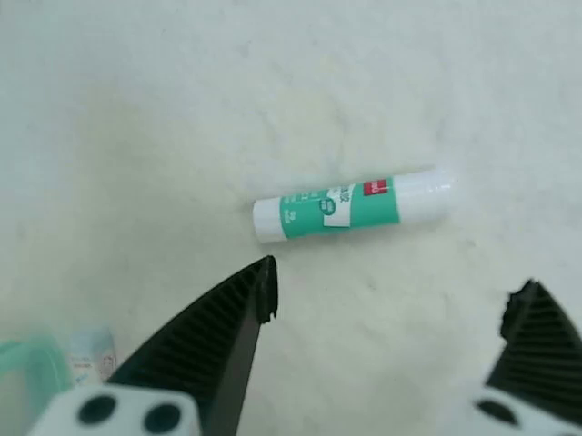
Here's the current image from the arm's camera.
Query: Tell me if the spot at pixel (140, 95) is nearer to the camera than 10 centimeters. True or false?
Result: False.
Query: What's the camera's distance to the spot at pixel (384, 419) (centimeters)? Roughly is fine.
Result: 20 centimeters.
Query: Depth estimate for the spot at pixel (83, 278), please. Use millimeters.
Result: 238 millimeters.
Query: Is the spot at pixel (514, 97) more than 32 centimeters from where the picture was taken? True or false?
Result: False.
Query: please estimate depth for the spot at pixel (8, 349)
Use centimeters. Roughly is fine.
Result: 26 centimeters.
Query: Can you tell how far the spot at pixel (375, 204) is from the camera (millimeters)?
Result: 186 millimeters.
